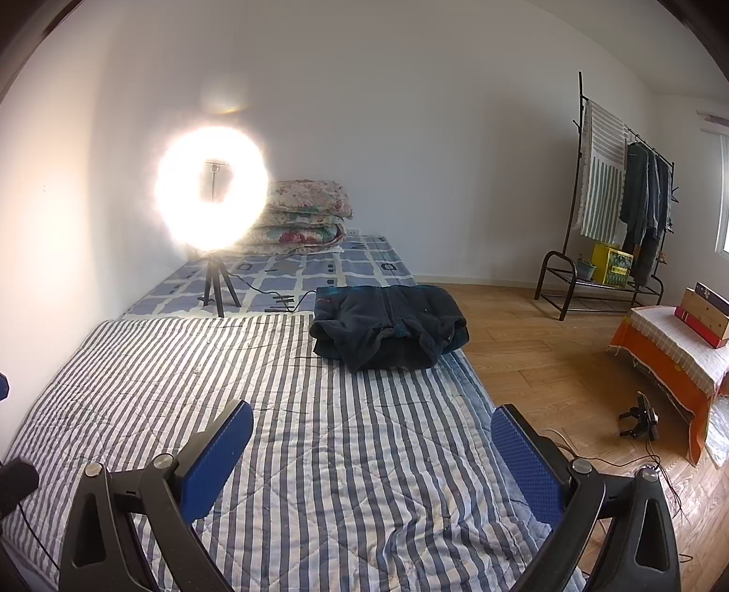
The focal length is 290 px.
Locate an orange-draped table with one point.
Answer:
[681, 357]

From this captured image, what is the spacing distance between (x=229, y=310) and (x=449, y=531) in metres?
0.710

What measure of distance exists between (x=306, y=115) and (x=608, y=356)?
2.219 meters

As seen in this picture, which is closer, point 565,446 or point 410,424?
point 410,424

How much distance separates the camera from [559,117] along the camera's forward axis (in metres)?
1.435

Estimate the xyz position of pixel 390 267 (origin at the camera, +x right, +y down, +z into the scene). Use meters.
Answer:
(0.100, -0.108, 1.104)

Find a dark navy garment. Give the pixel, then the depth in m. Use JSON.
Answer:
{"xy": [388, 327], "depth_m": 0.545}

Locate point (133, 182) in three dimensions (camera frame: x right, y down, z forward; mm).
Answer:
(-779, -405, 697)

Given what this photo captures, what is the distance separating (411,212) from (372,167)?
14.55 inches

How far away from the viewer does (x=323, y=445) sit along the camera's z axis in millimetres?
357

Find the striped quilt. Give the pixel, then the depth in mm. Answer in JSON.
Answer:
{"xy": [321, 442], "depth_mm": 362}

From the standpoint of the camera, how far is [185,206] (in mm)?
618

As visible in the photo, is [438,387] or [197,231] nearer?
[438,387]

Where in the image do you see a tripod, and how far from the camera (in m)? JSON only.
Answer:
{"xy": [216, 282], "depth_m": 0.681}

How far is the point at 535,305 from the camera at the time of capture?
68.65 inches

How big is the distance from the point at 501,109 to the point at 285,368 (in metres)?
1.953

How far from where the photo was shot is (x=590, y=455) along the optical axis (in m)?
0.631

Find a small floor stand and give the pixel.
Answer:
[641, 421]

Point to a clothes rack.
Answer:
(566, 295)

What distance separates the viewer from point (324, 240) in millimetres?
1243

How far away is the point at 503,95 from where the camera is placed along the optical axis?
1400mm

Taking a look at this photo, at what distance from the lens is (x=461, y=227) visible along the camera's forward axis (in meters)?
1.790

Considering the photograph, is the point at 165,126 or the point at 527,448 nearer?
the point at 527,448
